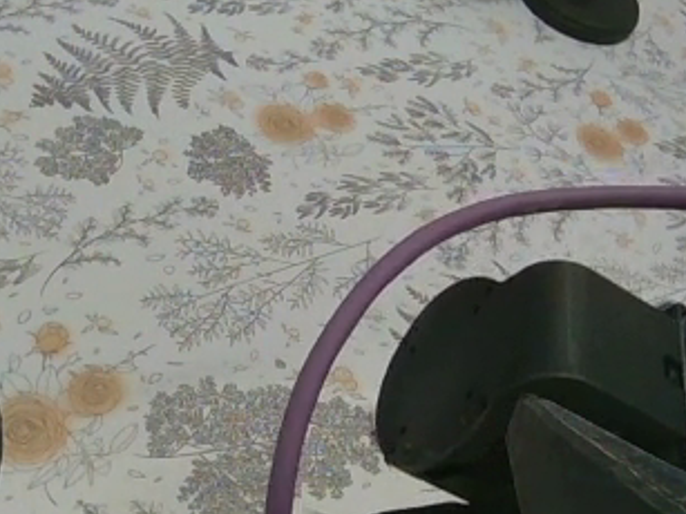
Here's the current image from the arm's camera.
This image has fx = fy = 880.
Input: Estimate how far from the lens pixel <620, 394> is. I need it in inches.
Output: ~8.1 in.
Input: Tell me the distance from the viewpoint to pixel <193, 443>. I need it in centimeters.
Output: ~45.0 cm.
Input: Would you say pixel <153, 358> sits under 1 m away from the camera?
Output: Yes.
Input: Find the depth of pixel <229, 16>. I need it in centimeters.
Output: ~67.1 cm.
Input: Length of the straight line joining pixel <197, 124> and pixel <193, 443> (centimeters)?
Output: ~23.7 cm.
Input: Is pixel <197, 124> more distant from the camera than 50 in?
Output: No.
